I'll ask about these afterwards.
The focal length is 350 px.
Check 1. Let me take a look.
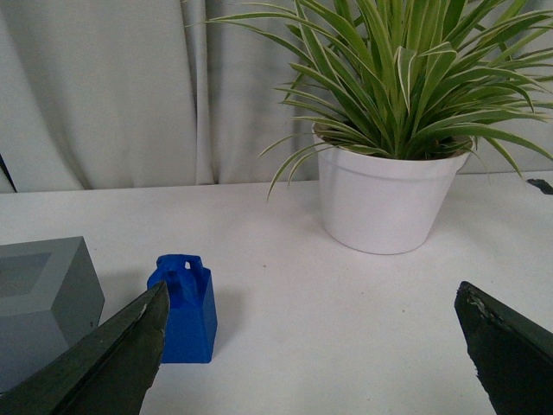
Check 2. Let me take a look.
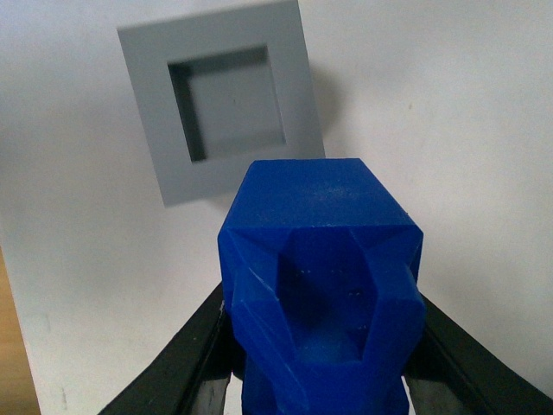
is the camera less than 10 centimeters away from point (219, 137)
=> nope
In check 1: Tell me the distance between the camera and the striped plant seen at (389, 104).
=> 36.7 centimeters
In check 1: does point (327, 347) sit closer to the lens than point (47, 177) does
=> yep
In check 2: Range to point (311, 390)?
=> 6.4 centimeters
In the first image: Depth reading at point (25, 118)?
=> 49.2 centimeters
